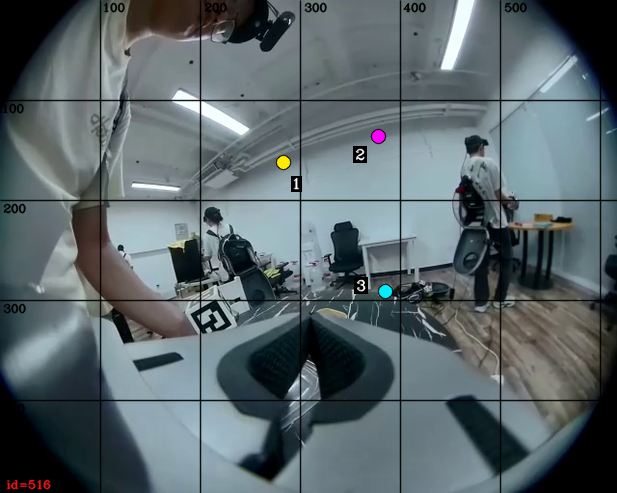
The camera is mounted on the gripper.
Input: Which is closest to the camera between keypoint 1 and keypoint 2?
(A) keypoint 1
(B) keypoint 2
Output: (B) keypoint 2
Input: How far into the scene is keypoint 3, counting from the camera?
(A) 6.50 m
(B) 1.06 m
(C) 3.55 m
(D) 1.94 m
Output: (D) 1.94 m
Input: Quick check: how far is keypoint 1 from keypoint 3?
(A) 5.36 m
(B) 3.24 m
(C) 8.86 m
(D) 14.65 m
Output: (B) 3.24 m
